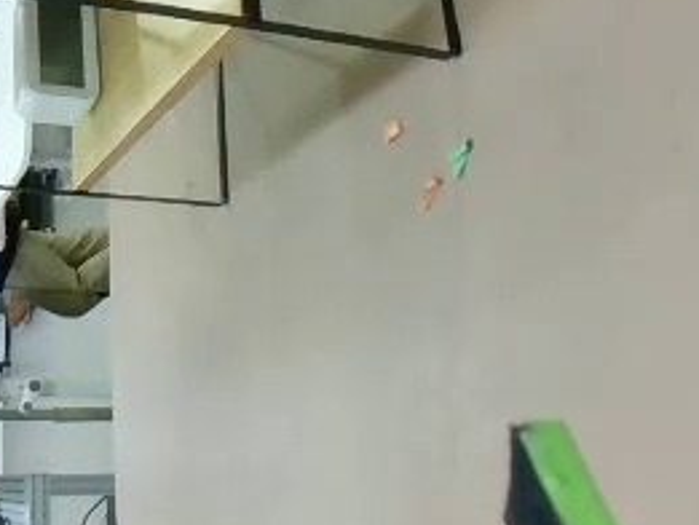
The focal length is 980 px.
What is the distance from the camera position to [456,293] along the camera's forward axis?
25.09 inches

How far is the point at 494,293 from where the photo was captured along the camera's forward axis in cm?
60.3

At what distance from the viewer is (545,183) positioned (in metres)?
0.558

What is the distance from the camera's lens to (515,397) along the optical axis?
1.917ft

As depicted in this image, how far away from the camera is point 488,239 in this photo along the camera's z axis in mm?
605

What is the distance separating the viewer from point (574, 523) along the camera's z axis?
0.122 m

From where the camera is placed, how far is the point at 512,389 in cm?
58.7

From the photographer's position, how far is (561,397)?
1.798 feet
